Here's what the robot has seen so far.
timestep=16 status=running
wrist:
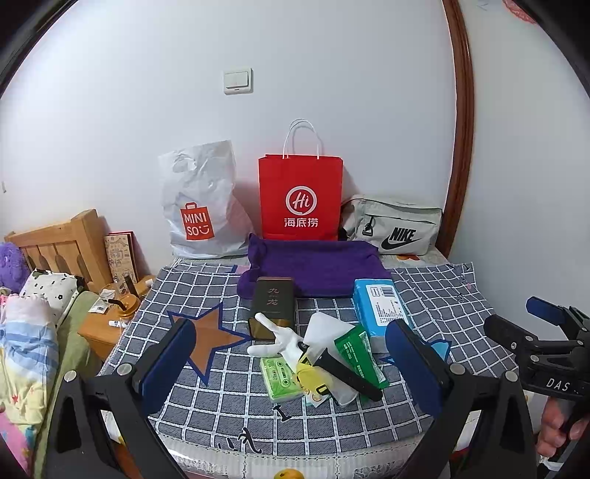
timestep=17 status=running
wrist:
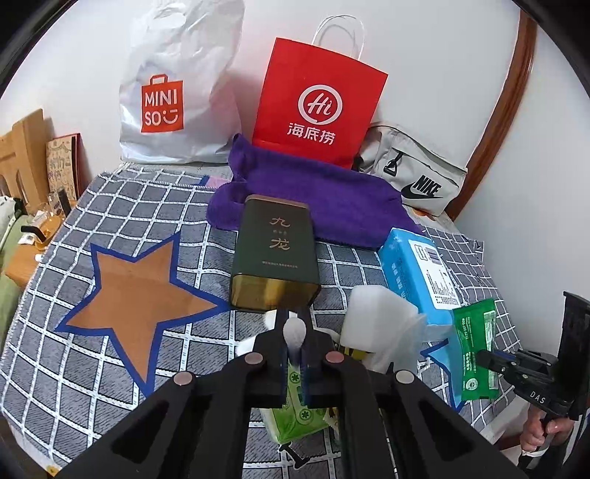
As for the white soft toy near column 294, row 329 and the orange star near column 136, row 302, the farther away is the orange star.
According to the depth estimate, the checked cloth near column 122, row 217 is 25.5 centimeters from the camera.
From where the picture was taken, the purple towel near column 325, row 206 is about 38.8 centimeters away.
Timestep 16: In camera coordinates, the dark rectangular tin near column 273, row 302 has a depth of 40.3 centimeters.
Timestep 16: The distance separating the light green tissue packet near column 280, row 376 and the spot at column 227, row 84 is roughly 75.6 centimeters.
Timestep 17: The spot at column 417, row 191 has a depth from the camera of 48.4 centimeters.
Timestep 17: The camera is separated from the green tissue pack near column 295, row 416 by 14.1 centimeters.
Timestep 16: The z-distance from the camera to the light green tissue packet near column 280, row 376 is 30.4 centimeters.
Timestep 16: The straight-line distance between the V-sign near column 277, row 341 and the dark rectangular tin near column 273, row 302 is 7.6 centimeters.
